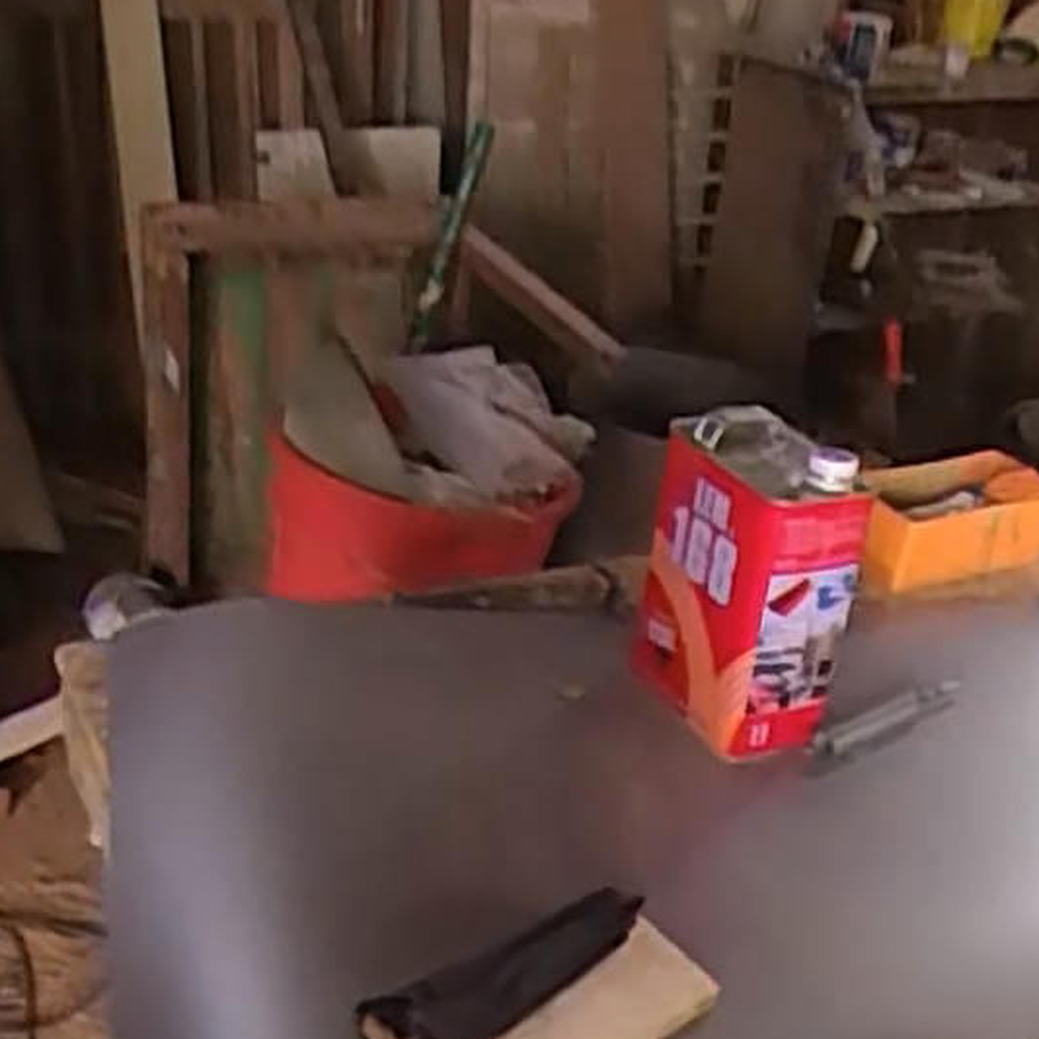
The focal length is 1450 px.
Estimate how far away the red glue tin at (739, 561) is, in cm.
123.4
